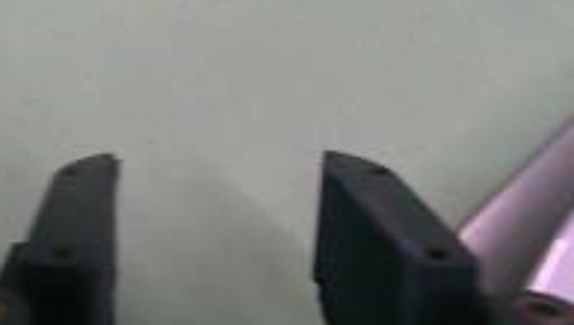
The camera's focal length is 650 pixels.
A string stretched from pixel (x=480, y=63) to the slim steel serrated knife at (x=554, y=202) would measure 3.4 cm.
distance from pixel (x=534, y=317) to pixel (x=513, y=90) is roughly 8.8 cm
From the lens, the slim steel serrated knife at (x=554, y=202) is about 14.8 cm away.
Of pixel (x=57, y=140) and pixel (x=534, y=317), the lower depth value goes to pixel (x=534, y=317).
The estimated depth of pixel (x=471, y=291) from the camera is 7.8 cm.
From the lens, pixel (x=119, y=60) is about 14.8 cm away.
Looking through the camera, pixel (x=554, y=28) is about 15.6 cm away.
